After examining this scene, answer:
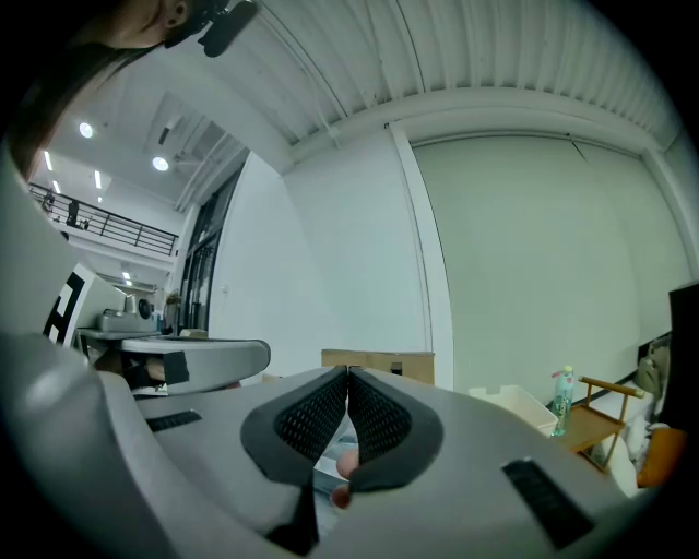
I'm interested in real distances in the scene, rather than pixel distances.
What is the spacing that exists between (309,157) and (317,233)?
1019 millimetres

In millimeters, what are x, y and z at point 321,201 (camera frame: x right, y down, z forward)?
(-234, -650, 1224)

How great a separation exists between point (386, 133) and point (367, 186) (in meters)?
0.648

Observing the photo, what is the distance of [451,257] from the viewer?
3.037 ft

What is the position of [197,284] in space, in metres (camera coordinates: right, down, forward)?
(-3.302, 0.035, 2.779)

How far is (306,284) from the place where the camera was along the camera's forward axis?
1.104 meters

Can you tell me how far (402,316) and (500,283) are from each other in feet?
2.114

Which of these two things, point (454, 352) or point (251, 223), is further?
point (251, 223)

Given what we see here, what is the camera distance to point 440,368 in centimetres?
65.1

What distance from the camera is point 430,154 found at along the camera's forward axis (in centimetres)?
112.8

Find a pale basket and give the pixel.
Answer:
(513,406)

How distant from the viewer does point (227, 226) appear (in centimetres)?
194.1

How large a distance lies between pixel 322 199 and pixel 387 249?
716 mm

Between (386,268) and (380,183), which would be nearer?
(386,268)

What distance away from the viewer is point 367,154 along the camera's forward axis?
1.157m

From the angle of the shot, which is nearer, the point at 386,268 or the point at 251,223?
the point at 386,268

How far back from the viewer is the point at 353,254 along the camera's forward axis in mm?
1003

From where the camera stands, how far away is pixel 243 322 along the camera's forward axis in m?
1.329
